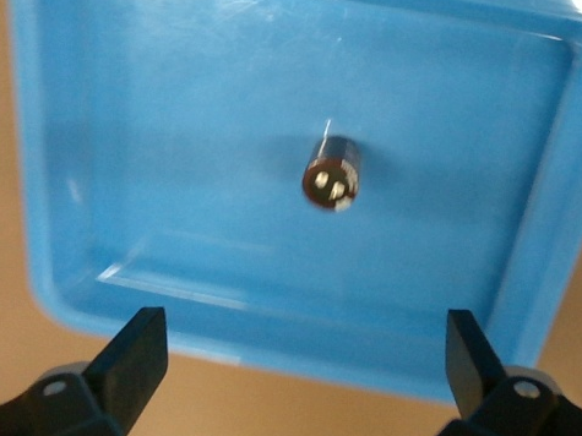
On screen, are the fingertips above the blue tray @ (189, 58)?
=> no
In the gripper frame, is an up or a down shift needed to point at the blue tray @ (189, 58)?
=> up
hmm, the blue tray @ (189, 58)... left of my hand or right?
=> left
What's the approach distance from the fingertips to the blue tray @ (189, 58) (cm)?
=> roughly 12.6 centimeters
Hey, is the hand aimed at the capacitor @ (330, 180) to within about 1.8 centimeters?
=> no
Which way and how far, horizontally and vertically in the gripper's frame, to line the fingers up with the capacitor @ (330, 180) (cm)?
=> right 0.7 centimeters, then up 4.2 centimeters
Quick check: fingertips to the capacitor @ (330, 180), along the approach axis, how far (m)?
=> roughly 0.084 meters
